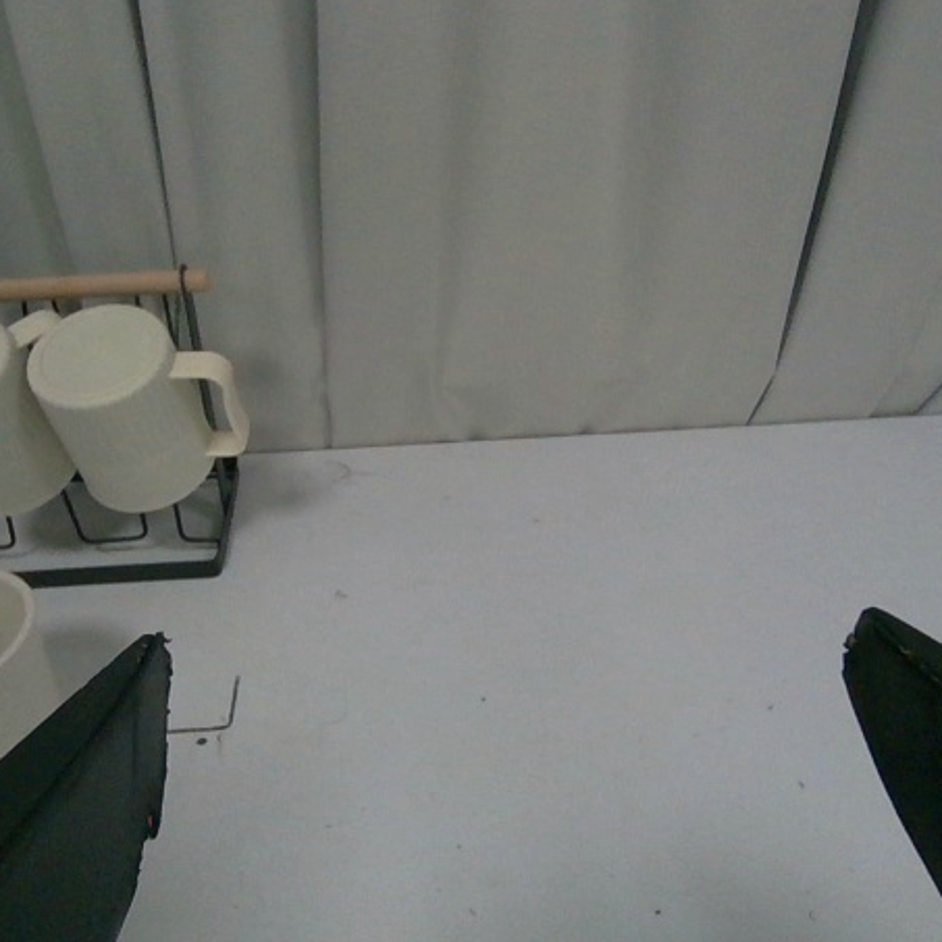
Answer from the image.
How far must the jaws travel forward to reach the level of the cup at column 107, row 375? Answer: About 31.0 centimetres along the axis.
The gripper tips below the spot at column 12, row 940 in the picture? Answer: No.
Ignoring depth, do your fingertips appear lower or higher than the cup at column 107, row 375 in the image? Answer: The fingertips are lower in the image.
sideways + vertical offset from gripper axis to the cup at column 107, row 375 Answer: Move 16.2 centimetres to the left and 10.8 centimetres down.
